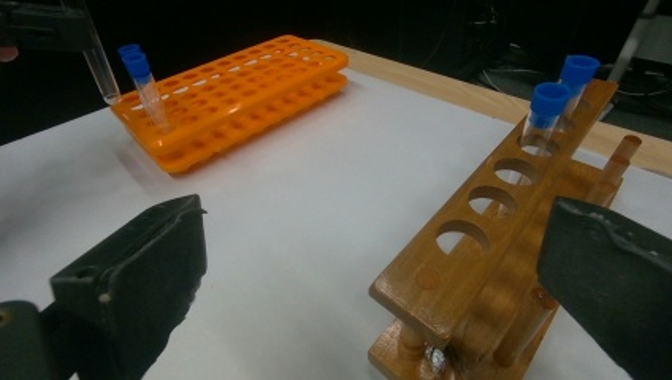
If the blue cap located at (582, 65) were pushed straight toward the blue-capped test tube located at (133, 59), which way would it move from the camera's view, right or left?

Left.

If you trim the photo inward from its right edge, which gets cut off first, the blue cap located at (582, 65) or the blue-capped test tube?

The blue cap.

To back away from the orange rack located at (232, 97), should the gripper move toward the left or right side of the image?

Right.

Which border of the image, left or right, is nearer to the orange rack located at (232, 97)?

Left.

